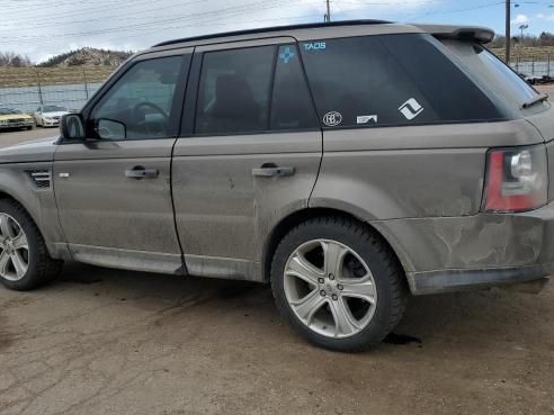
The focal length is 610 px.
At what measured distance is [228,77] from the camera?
3933mm

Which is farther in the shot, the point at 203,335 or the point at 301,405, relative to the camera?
the point at 203,335

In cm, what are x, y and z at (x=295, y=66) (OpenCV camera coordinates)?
(11, -84, 367)

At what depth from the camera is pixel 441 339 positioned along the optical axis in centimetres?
380

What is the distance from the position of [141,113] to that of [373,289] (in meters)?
2.06

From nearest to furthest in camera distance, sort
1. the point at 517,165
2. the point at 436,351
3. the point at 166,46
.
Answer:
the point at 517,165
the point at 436,351
the point at 166,46

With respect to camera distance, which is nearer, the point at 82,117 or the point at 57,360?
the point at 57,360

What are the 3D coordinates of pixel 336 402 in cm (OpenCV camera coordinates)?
(30, 98, 310)

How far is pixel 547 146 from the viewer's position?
3.22 metres

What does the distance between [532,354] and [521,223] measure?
2.95ft

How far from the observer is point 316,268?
3.61m

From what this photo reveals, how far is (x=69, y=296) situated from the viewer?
196 inches

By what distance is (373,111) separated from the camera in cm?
339

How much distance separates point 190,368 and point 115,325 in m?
0.96

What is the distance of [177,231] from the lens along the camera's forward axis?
410 cm

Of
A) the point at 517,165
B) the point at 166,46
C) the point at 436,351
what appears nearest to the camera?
the point at 517,165

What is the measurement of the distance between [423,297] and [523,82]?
1644 mm

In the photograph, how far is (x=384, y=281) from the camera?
132 inches

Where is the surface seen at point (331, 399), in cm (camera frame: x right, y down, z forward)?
(28, 97, 312)

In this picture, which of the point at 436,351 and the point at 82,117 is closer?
the point at 436,351

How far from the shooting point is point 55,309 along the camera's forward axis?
15.3 feet

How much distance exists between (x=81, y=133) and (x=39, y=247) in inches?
44.0

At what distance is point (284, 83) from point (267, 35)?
0.37 m
